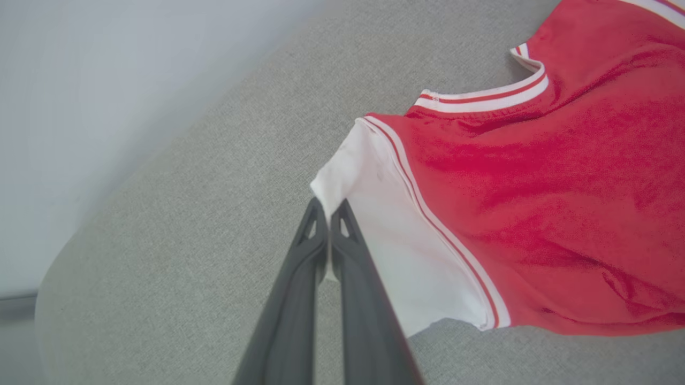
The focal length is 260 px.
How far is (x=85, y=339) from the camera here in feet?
0.844

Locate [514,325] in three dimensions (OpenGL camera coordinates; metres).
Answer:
(0.119, -0.098, -0.175)

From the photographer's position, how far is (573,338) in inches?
6.95

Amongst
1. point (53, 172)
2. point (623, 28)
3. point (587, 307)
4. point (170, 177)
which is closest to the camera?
point (587, 307)

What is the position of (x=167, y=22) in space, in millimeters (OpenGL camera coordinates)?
(-238, 222, -347)

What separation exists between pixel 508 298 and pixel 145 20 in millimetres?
495

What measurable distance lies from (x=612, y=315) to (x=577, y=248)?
0.153ft

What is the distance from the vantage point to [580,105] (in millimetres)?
192

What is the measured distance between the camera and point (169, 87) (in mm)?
415

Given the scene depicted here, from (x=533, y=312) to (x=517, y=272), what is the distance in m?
0.027

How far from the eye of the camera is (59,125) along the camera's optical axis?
0.353 metres

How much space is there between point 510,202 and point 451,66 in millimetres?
141

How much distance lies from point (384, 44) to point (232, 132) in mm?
189

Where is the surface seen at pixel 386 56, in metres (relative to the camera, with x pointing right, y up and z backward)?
(0.047, 0.132, -0.269)

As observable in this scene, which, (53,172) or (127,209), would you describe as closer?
(127,209)

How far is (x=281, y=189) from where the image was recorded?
249mm

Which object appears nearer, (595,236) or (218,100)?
(595,236)

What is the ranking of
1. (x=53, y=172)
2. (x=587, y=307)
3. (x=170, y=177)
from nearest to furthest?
(x=587, y=307), (x=170, y=177), (x=53, y=172)

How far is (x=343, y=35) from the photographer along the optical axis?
0.295 metres

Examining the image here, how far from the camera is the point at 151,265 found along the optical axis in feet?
0.850

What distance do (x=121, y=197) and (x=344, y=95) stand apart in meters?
0.288

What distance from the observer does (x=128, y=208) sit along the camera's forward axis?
294 millimetres

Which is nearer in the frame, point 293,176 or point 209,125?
point 293,176
